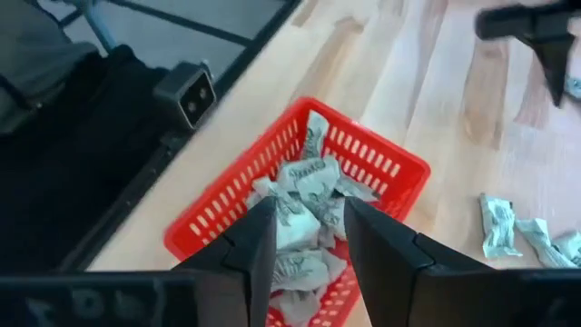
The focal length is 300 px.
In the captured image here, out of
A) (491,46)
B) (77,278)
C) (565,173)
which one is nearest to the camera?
(77,278)

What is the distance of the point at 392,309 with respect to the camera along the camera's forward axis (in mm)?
73

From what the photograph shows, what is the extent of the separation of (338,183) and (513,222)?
0.15m

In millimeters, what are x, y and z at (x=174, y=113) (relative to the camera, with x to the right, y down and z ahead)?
(-97, -41, 254)

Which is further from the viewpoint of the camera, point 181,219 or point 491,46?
point 491,46

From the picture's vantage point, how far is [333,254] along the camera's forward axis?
22.5 cm

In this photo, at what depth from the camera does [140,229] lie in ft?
0.77

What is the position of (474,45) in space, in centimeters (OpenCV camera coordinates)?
(23.1, -14.4, 36.5)

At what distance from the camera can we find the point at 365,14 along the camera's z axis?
39.5 centimetres

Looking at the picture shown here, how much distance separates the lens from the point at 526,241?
23.7 centimetres

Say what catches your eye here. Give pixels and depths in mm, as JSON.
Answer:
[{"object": "basket", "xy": [398, 163], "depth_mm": 219}]

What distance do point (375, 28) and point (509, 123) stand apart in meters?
0.19

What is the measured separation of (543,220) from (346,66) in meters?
0.24

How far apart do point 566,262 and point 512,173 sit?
82mm

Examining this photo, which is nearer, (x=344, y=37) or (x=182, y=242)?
(x=182, y=242)

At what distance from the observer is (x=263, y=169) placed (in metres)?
0.23

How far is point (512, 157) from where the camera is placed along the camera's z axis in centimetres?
28.0

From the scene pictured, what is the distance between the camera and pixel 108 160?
0.27 m
